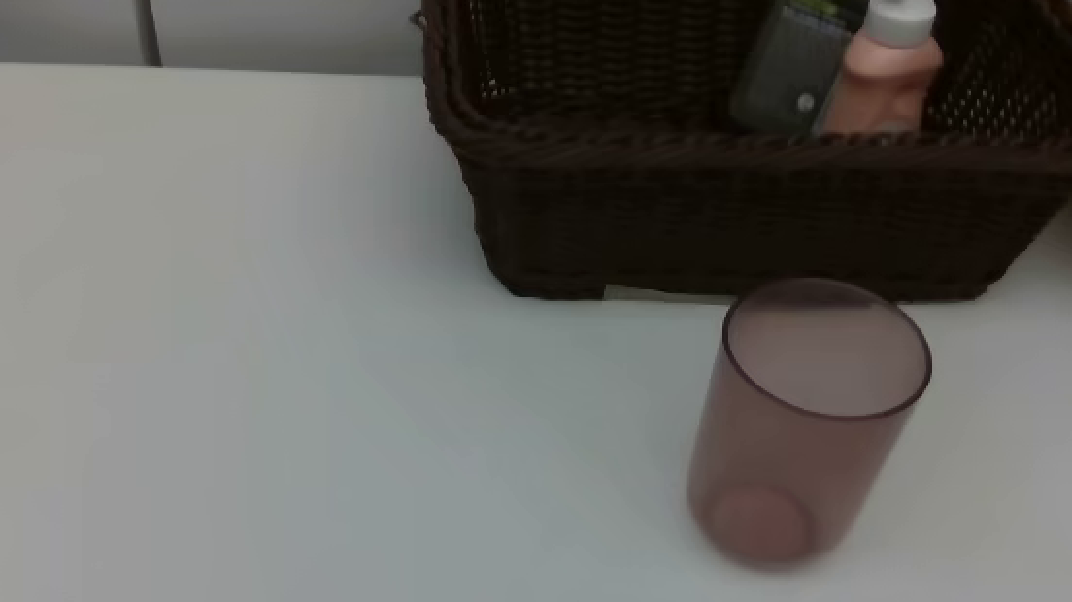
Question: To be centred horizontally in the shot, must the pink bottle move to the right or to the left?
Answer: Left

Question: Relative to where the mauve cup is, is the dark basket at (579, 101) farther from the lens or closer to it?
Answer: Farther

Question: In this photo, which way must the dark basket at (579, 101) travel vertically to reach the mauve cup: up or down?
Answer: Down

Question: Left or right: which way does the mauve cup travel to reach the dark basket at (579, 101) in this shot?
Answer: Left

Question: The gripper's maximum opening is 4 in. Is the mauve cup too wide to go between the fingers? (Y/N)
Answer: N

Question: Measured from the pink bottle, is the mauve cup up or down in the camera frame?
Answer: Down

